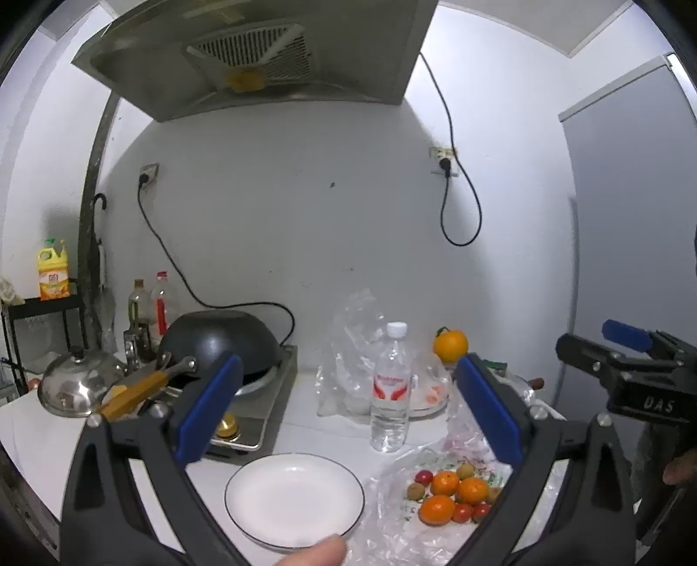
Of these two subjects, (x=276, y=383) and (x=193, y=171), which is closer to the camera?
(x=276, y=383)

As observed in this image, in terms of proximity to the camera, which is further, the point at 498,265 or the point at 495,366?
the point at 498,265

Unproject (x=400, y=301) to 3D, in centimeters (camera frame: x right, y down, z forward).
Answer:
(15.1, 5.5, 73.7)

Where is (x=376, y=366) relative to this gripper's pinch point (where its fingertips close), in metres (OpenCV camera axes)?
(0.046, 0.096, 0.263)

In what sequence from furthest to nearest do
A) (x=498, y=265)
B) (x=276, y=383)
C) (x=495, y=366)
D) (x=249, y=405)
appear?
(x=498, y=265)
(x=495, y=366)
(x=276, y=383)
(x=249, y=405)

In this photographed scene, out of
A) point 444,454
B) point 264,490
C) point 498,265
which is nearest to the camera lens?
point 264,490

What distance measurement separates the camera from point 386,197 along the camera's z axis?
0.721 m

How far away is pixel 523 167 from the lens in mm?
712

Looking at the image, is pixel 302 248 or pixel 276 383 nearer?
pixel 276 383

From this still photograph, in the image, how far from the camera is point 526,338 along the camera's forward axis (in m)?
0.743

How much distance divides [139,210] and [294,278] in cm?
64.1

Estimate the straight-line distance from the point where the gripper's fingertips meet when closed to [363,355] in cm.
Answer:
33.7

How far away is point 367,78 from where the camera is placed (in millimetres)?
594

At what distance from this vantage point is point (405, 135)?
710mm

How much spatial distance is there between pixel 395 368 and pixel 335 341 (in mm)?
171

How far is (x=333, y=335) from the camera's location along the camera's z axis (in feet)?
1.753

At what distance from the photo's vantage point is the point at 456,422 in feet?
1.210

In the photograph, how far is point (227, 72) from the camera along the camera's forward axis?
19.98 inches

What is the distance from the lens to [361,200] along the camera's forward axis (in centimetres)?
72.2

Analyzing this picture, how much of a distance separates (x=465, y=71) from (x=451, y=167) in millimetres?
463

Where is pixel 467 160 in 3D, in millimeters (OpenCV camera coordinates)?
(377, -377, 714)

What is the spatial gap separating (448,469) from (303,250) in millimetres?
627

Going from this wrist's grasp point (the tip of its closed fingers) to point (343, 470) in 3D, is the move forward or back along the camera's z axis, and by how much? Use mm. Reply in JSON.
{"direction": "forward", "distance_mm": 175}

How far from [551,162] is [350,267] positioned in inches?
34.08

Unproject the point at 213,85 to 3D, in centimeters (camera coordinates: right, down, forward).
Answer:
(-43.8, -64.4, 62.1)

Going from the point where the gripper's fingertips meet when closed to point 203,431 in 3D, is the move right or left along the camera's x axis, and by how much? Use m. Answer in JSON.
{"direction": "left", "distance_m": 0.048}

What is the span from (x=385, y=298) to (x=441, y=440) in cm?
44.2
